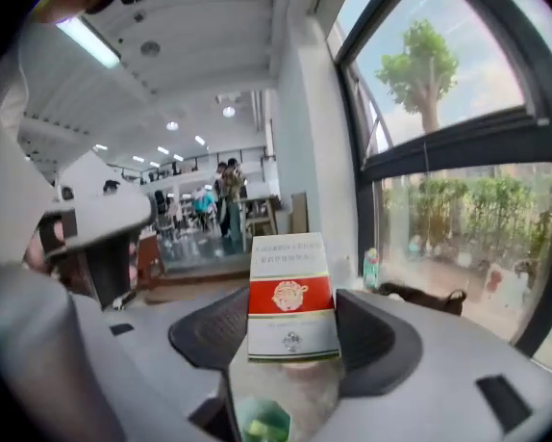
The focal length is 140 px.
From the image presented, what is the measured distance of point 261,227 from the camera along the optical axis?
317.7 centimetres

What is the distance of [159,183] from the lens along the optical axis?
6670 mm

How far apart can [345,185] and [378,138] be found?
1.195 ft

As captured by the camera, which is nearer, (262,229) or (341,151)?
(341,151)

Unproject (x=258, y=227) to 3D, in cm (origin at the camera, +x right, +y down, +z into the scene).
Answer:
(-39.1, 14.7, 317.7)

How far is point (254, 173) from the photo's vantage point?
20.318ft

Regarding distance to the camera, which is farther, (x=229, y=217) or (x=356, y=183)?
(x=229, y=217)

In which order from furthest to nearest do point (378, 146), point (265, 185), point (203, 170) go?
point (203, 170) > point (265, 185) > point (378, 146)

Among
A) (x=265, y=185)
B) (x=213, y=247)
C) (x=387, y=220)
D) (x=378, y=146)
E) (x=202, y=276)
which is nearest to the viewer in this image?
(x=378, y=146)

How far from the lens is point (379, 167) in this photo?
603mm

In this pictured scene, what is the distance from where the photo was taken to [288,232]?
2054 millimetres

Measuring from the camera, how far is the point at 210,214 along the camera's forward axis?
4362mm

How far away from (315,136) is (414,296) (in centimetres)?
90.3

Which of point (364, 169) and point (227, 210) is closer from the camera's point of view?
point (364, 169)

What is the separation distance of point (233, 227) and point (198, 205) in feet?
7.012

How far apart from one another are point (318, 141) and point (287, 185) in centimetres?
127.8

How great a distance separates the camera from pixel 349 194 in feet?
2.603

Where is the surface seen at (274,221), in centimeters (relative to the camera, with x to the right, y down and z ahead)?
(-2.2, 1.4, 210.8)

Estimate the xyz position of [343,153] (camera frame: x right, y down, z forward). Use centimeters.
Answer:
(39.5, -40.3, 75.8)

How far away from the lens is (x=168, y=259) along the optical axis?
7.481 feet

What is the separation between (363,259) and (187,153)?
26.418ft

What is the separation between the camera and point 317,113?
71.8cm

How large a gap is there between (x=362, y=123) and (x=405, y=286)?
0.886 meters
